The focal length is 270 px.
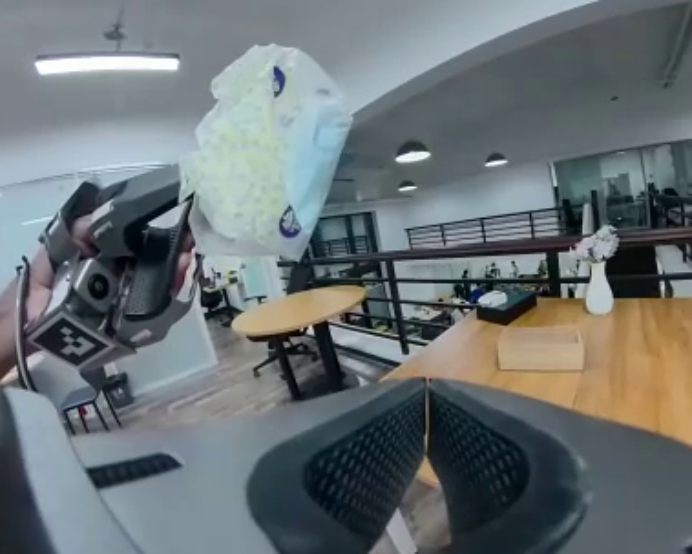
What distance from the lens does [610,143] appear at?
360.7cm

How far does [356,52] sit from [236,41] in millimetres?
1927

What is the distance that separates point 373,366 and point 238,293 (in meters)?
3.743

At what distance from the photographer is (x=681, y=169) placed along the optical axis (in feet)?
8.952

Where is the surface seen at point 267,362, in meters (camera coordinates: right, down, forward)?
(-0.860, 0.914, 3.040)

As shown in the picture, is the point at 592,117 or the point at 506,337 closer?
the point at 506,337

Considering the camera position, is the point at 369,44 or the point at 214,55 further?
the point at 214,55

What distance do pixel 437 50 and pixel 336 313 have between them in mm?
1825

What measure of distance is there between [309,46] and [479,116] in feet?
13.963

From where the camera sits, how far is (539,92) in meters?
3.650

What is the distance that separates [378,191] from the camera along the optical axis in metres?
7.083

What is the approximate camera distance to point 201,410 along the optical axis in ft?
8.120

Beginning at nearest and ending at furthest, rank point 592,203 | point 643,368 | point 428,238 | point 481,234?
point 643,368, point 592,203, point 481,234, point 428,238

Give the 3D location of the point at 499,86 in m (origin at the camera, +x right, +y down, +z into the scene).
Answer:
(2.514, -3.387, 3.663)

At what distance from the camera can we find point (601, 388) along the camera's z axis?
455 mm

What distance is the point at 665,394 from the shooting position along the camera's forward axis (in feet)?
1.072

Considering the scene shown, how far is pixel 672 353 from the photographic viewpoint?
1.312 ft

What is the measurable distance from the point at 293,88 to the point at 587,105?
6901 mm

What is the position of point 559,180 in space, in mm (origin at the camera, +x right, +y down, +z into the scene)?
(5108, -2367, 5115)

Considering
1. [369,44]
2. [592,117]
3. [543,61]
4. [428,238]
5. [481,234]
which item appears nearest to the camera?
[369,44]

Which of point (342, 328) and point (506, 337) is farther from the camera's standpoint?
point (342, 328)

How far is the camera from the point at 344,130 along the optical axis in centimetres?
21.5

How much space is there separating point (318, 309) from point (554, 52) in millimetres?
4621
